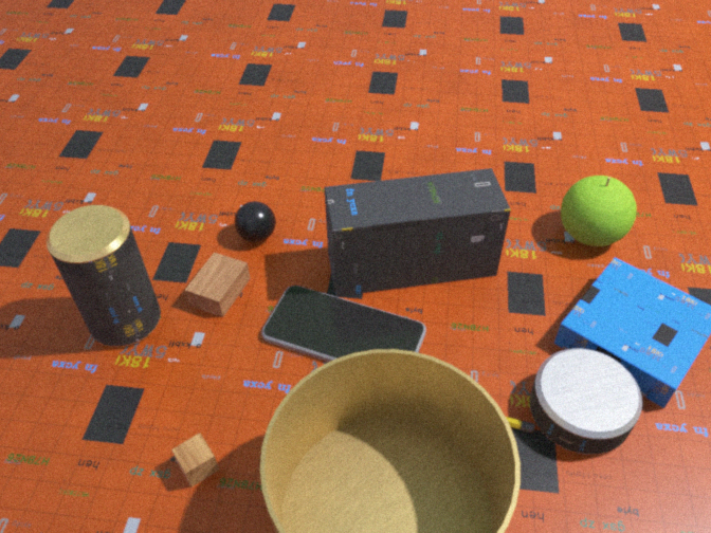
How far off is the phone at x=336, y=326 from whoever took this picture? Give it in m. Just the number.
0.625
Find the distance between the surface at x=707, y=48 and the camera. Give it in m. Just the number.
0.962
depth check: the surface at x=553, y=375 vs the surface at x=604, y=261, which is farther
surface at x=604, y=261
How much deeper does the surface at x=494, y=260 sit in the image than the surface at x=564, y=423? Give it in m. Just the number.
0.130
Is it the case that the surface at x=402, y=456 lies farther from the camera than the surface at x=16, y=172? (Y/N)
N
